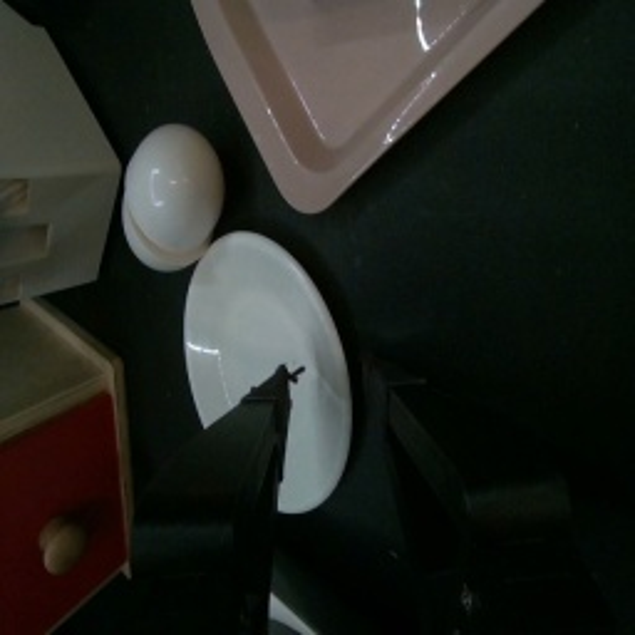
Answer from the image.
ok so the small white round plate and the white egg, which one is further away from the camera in this shot
small white round plate

Could a parallel gripper set to 9.5 cm close around the white egg? True or false?
True.

Length of the straight line joining the white egg located at [177, 197] and the pink tray located at [373, 78]? (Unit: centimeters) Leave out the unit.
7.9

